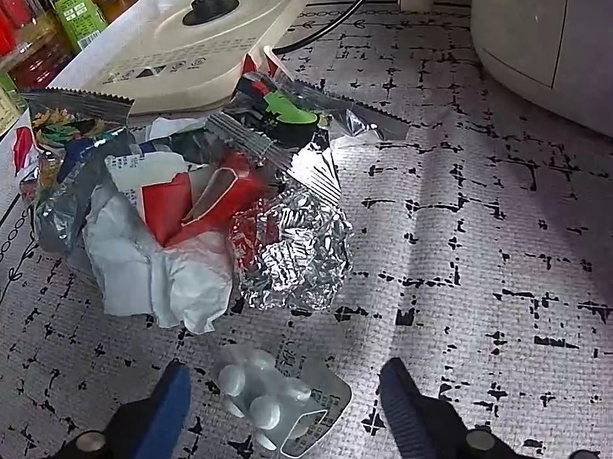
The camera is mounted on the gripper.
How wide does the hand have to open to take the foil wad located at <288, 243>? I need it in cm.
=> 4.4
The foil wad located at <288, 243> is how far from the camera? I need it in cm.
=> 13.6
